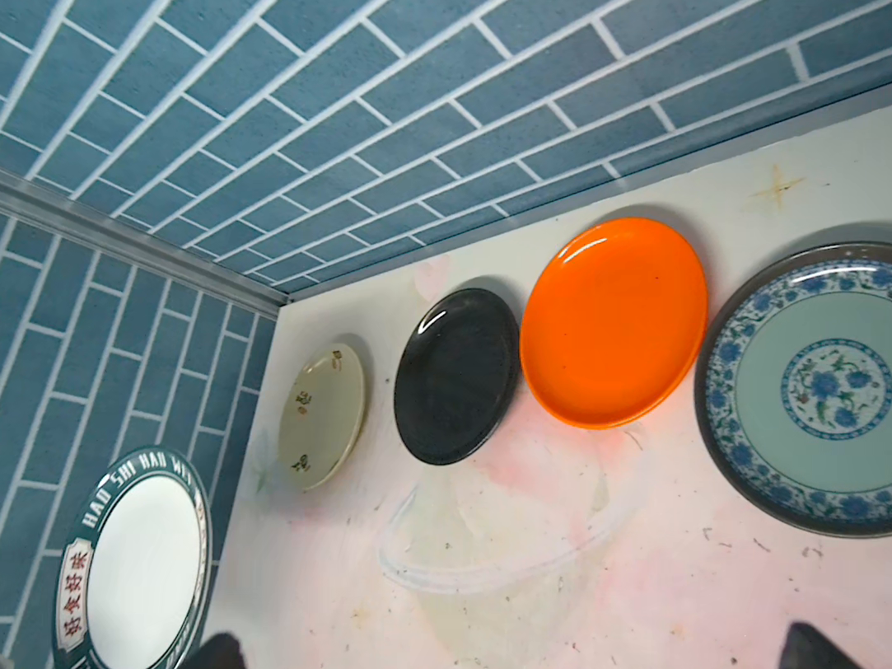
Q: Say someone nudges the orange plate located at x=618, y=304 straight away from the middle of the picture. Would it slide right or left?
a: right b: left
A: a: right
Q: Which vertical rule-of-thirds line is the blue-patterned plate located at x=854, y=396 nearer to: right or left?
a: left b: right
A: b: right
